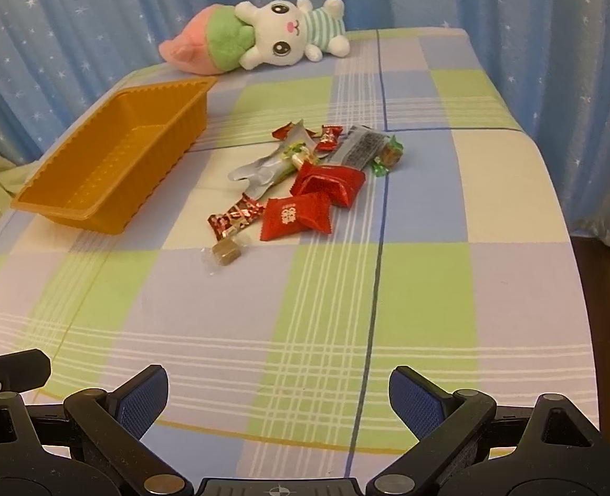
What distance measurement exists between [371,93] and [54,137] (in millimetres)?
1186

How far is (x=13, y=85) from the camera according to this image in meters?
0.97

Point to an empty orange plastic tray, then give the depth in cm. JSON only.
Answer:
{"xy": [69, 159], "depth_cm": 49.2}

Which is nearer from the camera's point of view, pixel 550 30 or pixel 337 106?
pixel 337 106

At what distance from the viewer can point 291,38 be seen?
0.58 metres

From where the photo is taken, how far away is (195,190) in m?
0.44

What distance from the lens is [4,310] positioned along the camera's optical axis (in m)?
0.37

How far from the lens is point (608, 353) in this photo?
2.844 feet

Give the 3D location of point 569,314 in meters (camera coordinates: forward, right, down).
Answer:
(0.243, 0.199, 0.045)

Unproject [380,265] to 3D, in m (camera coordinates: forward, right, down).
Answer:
(0.313, 0.061, 0.013)

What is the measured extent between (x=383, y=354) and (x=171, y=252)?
229 mm

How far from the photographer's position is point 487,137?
396mm

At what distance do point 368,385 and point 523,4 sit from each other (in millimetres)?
875

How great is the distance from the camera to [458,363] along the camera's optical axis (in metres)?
0.24

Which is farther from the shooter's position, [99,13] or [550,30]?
[99,13]

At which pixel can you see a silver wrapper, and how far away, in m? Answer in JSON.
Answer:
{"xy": [261, 171], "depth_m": 0.398}

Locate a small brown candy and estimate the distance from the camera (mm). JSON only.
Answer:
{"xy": [225, 251], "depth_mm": 345}

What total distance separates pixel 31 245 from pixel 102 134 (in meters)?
0.20

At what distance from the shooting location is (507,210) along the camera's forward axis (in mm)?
321
